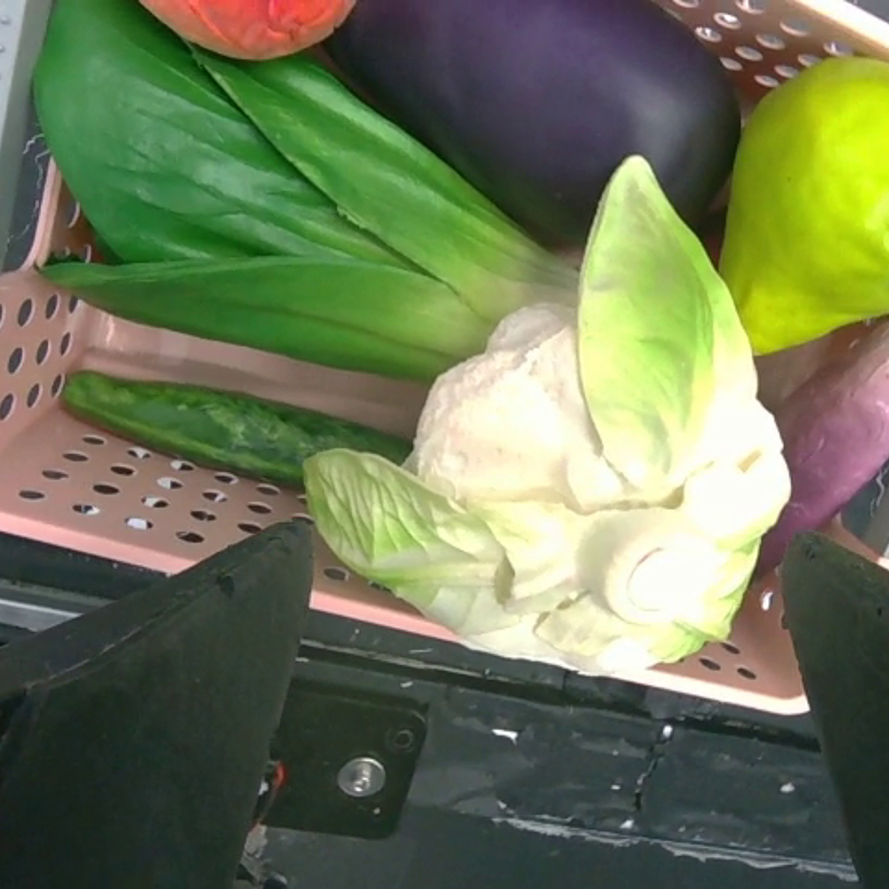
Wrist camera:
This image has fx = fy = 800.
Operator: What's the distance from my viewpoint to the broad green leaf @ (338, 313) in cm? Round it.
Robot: Approximately 23 cm.
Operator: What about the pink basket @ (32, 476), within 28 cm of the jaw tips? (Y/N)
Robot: Y.
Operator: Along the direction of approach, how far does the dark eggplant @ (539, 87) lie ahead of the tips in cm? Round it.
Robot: Approximately 13 cm.
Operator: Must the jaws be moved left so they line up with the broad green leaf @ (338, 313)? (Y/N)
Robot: Y.
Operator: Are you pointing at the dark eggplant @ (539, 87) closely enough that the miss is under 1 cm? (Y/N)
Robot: N.
